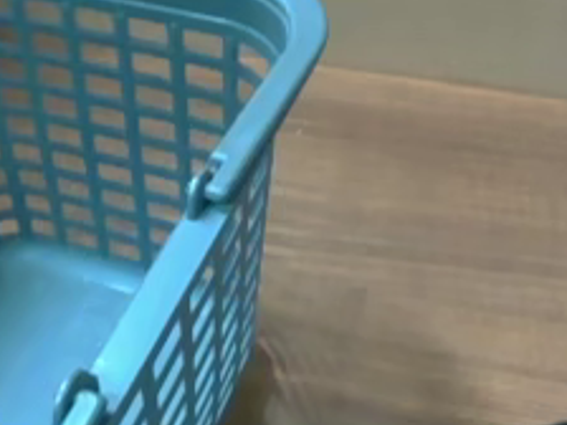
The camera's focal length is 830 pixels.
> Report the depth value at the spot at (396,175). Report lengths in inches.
Roughly 28.8in
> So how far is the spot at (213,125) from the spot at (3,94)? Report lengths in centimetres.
Roughly 16.2cm
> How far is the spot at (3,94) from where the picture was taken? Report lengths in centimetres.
Roughly 55.3cm
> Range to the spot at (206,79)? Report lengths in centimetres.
Roughly 49.6cm
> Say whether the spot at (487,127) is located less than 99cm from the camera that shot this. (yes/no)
Yes
